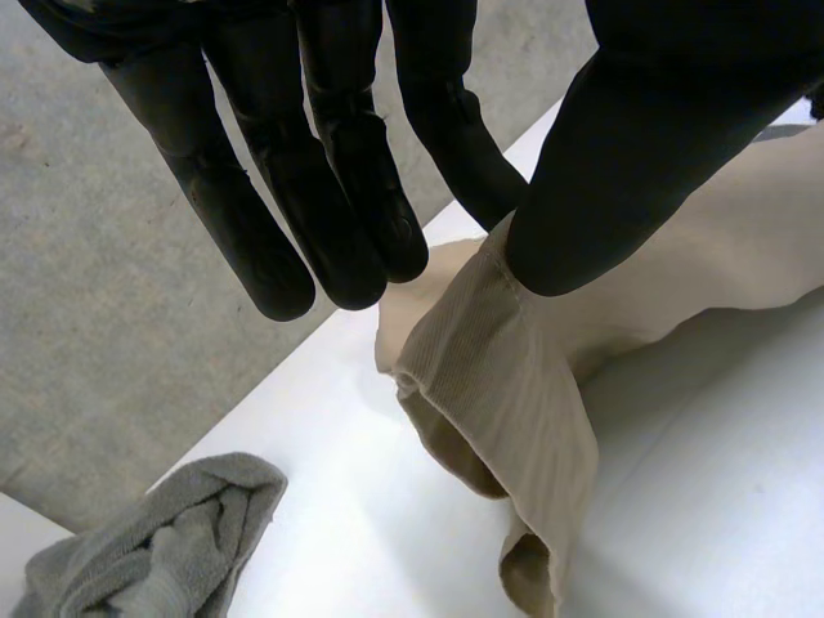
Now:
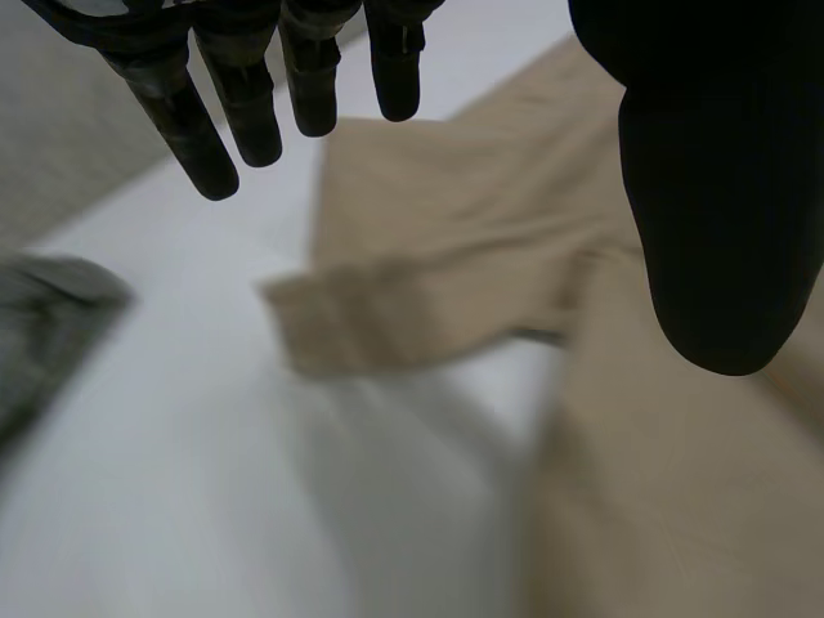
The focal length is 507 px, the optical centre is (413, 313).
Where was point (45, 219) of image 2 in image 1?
[207, 418]
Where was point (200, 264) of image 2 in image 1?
[335, 443]
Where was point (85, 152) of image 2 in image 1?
[233, 359]
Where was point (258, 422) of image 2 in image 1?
[407, 586]
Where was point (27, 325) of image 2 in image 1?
[211, 518]
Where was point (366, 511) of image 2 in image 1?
out of view
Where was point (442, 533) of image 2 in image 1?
out of view
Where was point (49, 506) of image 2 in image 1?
out of view
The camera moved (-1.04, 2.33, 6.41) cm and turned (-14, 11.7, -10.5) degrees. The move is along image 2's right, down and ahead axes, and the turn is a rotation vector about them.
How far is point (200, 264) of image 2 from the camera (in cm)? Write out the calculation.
Same point in image 1: (335, 443)
Lens distortion: small
Without the rotation = (335, 443) rotated by (14, -11.7, 10.5) degrees = (216, 294)
Disparity in y = 294 - 264 = 30 px
Pixels from centre = 294 - 313 = -19 px
Depth = (focal length × move down - pixels from centre × move ahead) / disparity = (507 × 2.33 - (-19) × 6.41) / 30 = (1181.31 - (-121.79)) / 30 = 1303.1 / 30 = 43.4 cm
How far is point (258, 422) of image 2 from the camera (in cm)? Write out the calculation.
Same point in image 1: (407, 586)
Lens distortion: small
Without the rotation = (407, 586) rotated by (14, -11.7, 10.5) degrees = (271, 434)
Disparity in x = 271 - 258 = 13 px
Pixels from centre = 271 - 413 = -142 px
Depth = (focal length × move right - pixels from centre × move ahead) / disparity = (507 × (-1.04) - (-142) × 6.41) / 13 = (-527.28 - (-910.22)) / 13 = 382.94 / 13 = 29.5 cm
